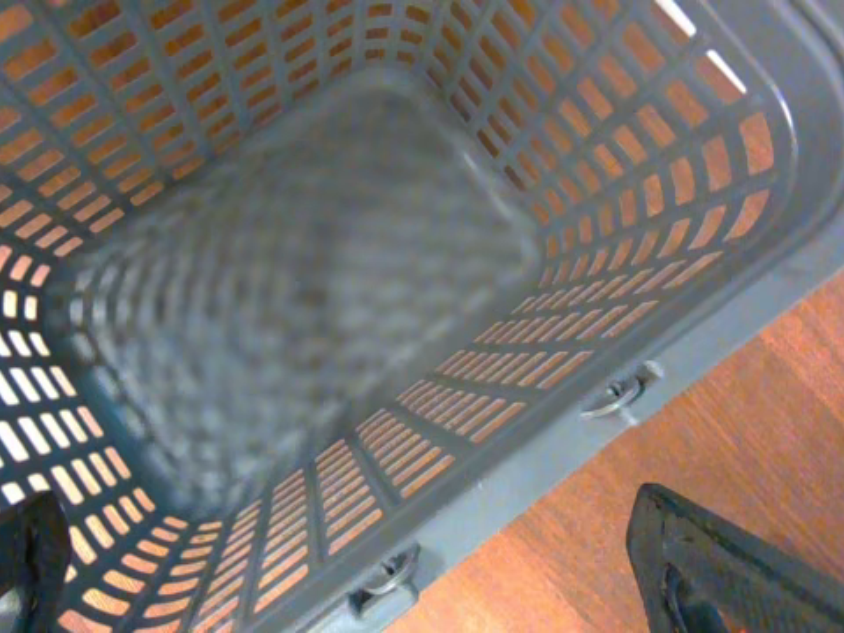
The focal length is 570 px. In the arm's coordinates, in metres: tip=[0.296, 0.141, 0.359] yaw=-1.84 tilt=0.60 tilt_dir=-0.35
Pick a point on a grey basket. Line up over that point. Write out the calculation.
Grey basket: at (623, 164)
Spot straight below the gripper: (328, 426)
Gap right in the image: about 0.171 m
Gap up in the image: about 0.159 m
Image right, in the arm's axes = (cos(yaw), sin(yaw)) = (cos(-1.84), sin(-1.84)) = (-0.266, -0.964)
Image up, in the arm's axes = (-sin(yaw), cos(yaw)) = (0.964, -0.266)
Move = gap right * image right + gap up * image up = 0.171 * (-0.266, -0.964) + 0.159 * (0.964, -0.266) = (0.108, -0.207) m
New position = tip + move = (0.296, 0.141) + (0.108, -0.207) = (0.404, -0.066) m
Distance to move = sqrt(0.108^2 + (-0.207)^2) = 0.233 m
Lined up to begin with (within 0.02 m)? 0.233 >= 0.02, so no
